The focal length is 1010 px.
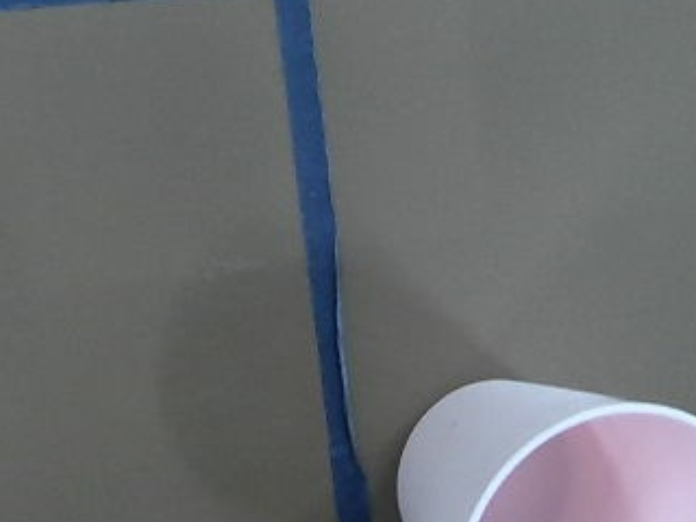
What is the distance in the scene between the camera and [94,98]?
272 millimetres

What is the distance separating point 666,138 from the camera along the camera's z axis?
0.31m

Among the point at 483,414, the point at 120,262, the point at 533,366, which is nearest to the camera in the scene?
the point at 483,414

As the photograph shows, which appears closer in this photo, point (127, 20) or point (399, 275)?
point (127, 20)

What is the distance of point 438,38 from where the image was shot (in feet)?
0.96

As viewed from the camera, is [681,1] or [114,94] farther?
[681,1]

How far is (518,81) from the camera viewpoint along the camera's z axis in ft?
0.97

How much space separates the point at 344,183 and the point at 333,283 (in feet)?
0.09

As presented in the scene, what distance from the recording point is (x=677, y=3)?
0.31m

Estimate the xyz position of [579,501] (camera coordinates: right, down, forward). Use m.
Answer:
(0.067, 0.069, 0.296)

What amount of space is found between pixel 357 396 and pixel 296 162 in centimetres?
7.0

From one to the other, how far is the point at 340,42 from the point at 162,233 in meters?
0.07

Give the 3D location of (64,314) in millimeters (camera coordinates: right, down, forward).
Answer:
(-77, 14, 274)

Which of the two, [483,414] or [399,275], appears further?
[399,275]

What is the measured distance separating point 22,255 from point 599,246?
166 mm

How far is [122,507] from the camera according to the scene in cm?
28.1

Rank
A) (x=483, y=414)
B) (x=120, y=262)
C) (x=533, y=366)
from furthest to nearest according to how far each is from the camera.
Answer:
(x=533, y=366), (x=120, y=262), (x=483, y=414)

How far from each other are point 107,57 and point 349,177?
0.07m

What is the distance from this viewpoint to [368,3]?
286 mm

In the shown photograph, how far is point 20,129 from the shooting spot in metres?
0.27

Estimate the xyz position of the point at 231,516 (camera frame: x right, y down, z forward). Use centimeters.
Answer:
(-3.3, 7.1, 28.8)

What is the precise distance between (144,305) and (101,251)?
0.062ft

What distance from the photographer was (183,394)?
11.13 inches
